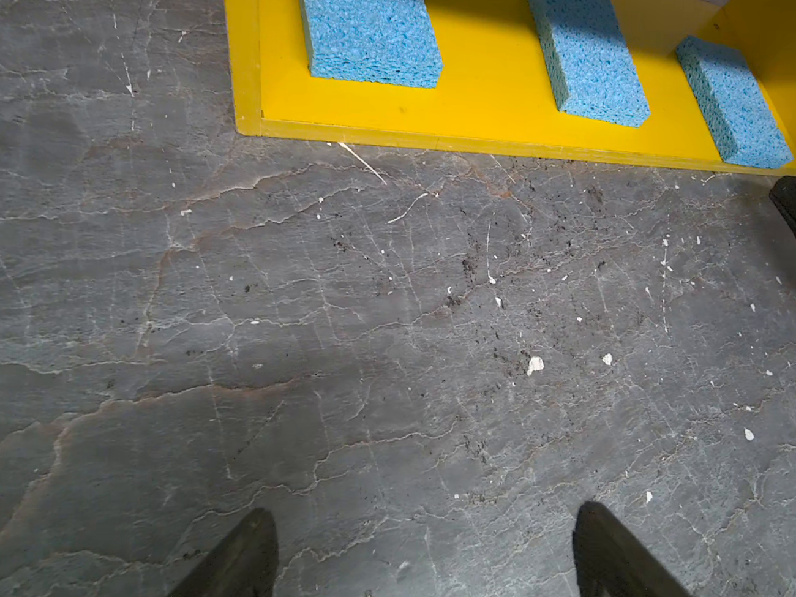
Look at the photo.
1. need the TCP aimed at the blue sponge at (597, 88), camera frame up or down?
up
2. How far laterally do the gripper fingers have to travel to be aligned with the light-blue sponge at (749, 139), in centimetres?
27.1 cm right
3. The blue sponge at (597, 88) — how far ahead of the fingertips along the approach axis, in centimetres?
approximately 26.2 cm
